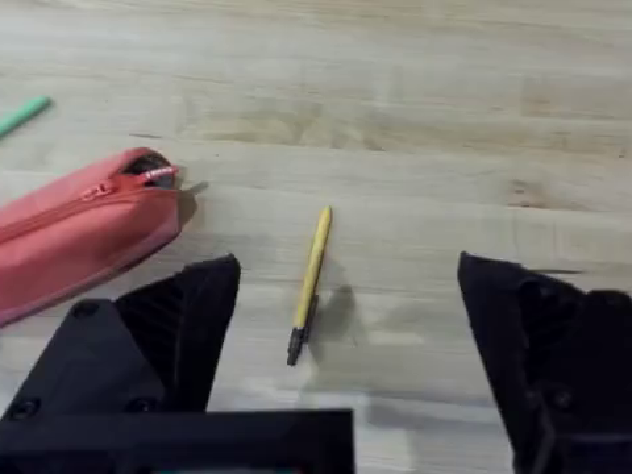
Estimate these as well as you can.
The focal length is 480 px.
Pixel (278, 223) sits eighteen inches from the camera.
Of pixel (441, 37) and pixel (145, 211), the more distant from the viewpoint is pixel (441, 37).
Measured in 3D, the distance from pixel (576, 138) to pixel (278, 223) is twelve inches.
The z-distance from the camera to pixel (299, 167) is eighteen inches.
The camera sees pixel (576, 138) at a depth of seventeen inches.
